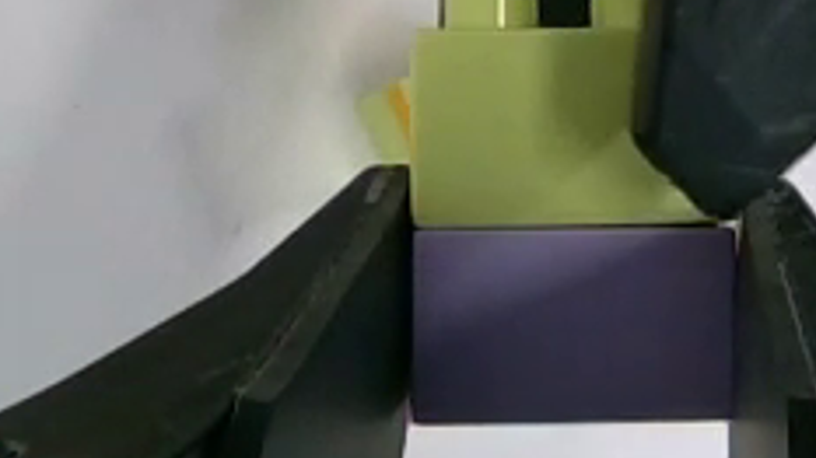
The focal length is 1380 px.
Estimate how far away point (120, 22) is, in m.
0.340
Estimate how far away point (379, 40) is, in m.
0.380
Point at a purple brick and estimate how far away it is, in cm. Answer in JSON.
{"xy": [541, 326], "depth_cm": 13.3}
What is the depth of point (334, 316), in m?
0.104
